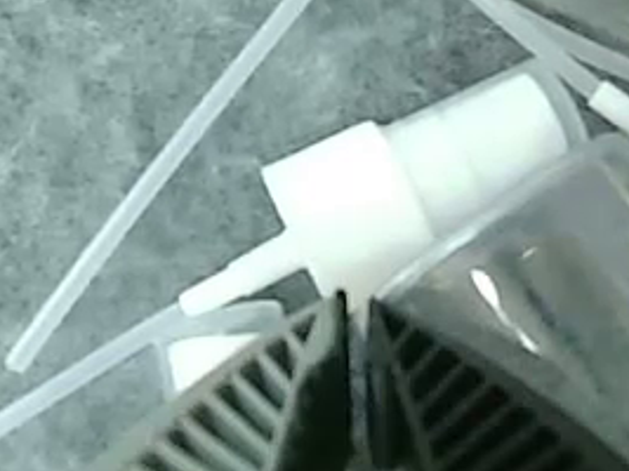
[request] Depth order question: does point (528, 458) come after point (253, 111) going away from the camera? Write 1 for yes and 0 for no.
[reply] 0
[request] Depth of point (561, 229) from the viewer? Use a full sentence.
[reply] Relative to the camera, point (561, 229) sits at a depth of 5.0 inches.
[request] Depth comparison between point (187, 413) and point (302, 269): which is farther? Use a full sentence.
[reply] Given point (187, 413) and point (302, 269), the farther one from the lens is point (302, 269).
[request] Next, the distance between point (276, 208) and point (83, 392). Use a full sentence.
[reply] In the real scene, point (276, 208) and point (83, 392) are separated by 1.3 inches, point to point.
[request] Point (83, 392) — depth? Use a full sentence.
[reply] The estimated depth of point (83, 392) from the camera is 5.6 inches.
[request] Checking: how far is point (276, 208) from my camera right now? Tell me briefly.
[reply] The camera sees point (276, 208) at a depth of 5.7 inches.
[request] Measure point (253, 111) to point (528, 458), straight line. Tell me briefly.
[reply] The distance separating point (253, 111) and point (528, 458) is roughly 2.5 inches.
